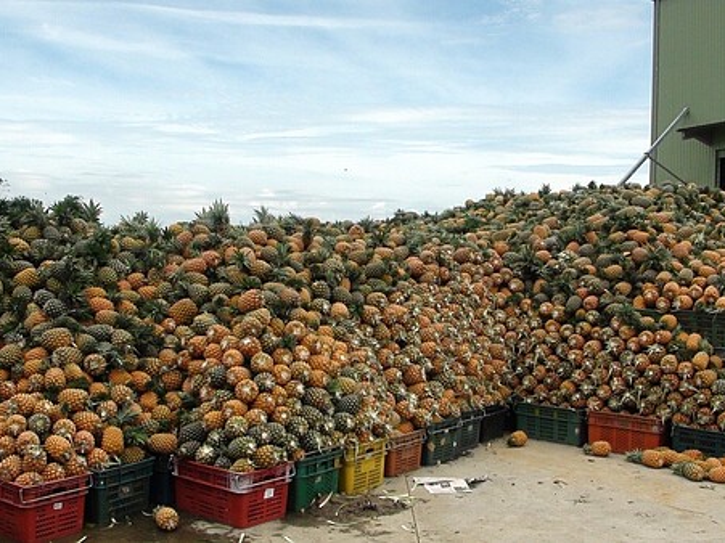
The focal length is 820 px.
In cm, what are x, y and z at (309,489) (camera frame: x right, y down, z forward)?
(-42, 174, 652)

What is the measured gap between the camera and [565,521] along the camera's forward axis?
6.44 meters

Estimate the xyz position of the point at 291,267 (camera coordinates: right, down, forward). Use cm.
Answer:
(-70, -4, 809)

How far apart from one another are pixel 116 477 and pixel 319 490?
1.61 m

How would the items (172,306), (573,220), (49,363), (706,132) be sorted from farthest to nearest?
(706,132), (573,220), (172,306), (49,363)

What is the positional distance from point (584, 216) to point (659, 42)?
649 inches

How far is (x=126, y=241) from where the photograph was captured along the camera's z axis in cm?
819

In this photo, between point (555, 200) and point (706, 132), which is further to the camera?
point (706, 132)

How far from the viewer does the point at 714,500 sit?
707cm

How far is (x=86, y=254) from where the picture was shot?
24.7 ft

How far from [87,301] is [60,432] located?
159 cm

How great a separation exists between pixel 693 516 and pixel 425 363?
2.80 m

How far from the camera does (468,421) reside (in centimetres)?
850

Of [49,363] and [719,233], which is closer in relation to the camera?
[49,363]

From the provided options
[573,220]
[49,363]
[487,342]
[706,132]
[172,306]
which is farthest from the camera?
[706,132]

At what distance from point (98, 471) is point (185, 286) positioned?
86.5 inches

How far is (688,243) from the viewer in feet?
33.0

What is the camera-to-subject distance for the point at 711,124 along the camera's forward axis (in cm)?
2264

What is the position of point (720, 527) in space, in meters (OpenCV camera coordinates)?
(2.77, 1.98, 6.34)

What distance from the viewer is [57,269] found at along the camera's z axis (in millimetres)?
7161

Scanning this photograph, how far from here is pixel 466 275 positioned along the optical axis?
992 centimetres

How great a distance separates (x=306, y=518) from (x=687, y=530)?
292 cm
